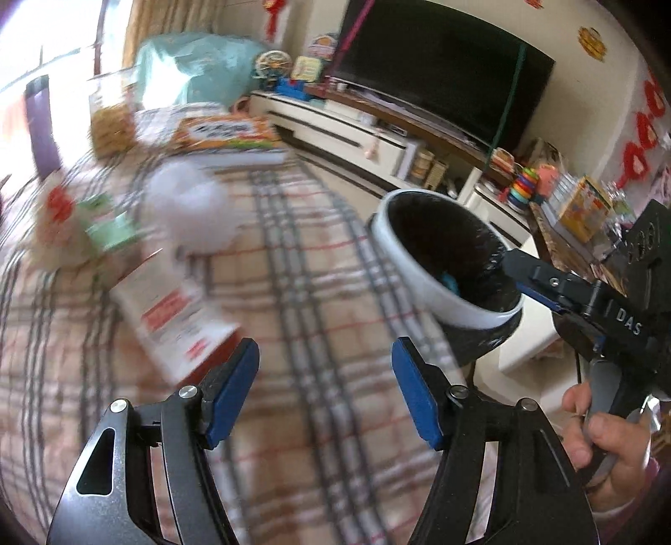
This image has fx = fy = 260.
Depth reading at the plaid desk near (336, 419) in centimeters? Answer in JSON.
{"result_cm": 13.9}
